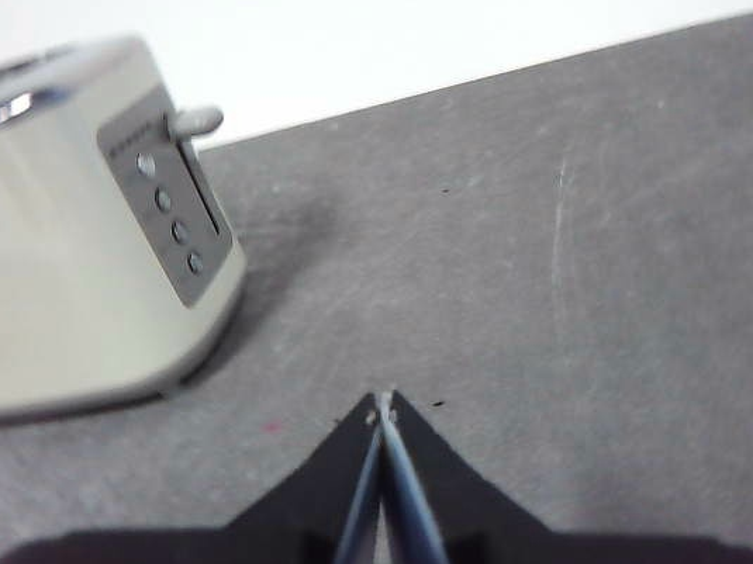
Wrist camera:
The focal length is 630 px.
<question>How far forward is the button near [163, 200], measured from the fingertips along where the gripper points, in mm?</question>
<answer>Close to 249 millimeters.</answer>
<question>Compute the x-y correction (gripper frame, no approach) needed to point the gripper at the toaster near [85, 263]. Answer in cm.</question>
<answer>The gripper should go 15.1 centimeters left and 3.4 centimeters down.</answer>
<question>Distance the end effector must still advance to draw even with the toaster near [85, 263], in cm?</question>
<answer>20.0 centimeters.</answer>
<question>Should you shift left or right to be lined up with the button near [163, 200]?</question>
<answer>Confirmed: left.</answer>
